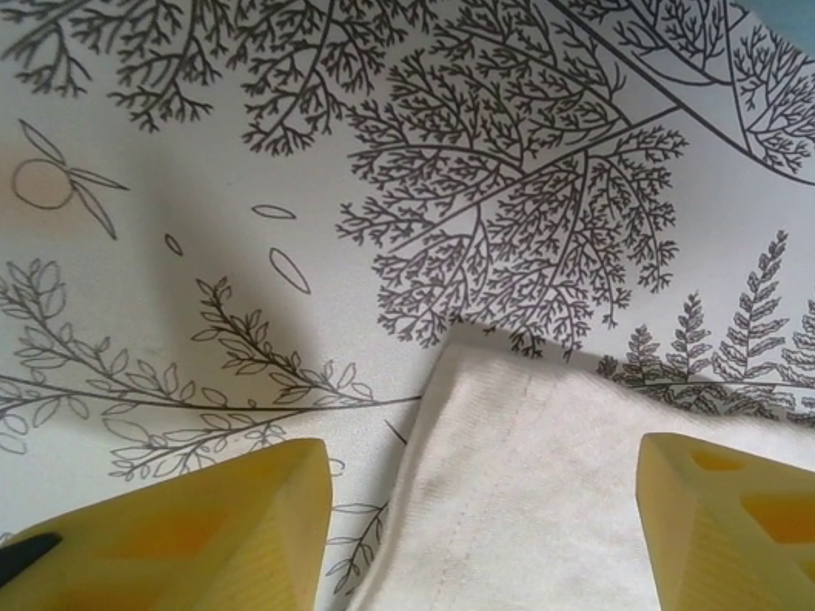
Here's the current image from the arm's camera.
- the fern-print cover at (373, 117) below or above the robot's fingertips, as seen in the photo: above
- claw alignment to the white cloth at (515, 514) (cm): right 0.7, then down 3.4
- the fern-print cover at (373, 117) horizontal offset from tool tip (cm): left 1.6
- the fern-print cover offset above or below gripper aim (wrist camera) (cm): up 5.1
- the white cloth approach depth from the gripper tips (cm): 1.8
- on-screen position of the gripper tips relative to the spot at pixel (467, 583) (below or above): above
